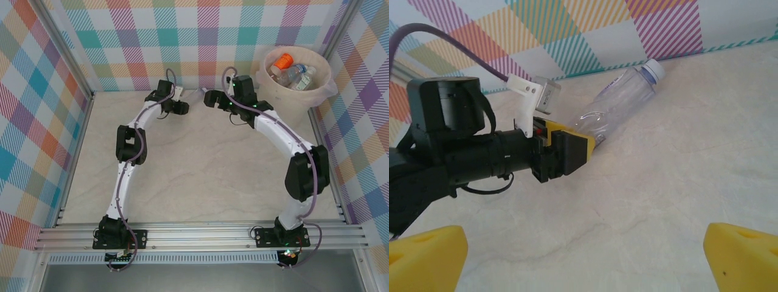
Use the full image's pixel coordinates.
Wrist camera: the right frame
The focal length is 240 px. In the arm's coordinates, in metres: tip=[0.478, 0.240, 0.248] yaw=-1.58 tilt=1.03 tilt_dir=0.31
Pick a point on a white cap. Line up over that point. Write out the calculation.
White cap: at (654, 69)
Where the gripper would land: (676, 261)
Error right in the image ≈ 0.022 m (measured parallel to the ground, though from here the point appears left of the landing spot)
Error up in the image ≈ 0.260 m
Image right, in the arm's axes = (cos(yaw), sin(yaw)) = (cos(-1.58), sin(-1.58)) = (-0.009, -1.000)
Image up, in the arm's axes = (-sin(yaw), cos(yaw)) = (1.000, -0.009)
Move = error right × image right + error up × image up = 0.022 × (-0.009, -1.000) + 0.260 × (1.000, -0.009) = (0.260, -0.024) m
Target = tip + move = (0.478, 0.240) + (0.260, -0.024) = (0.738, 0.216) m
Distance to move = √(0.260² + (-0.024)²) = 0.261 m
Lined up already (within 0.02 m)? 0.261 ≥ 0.02, so no
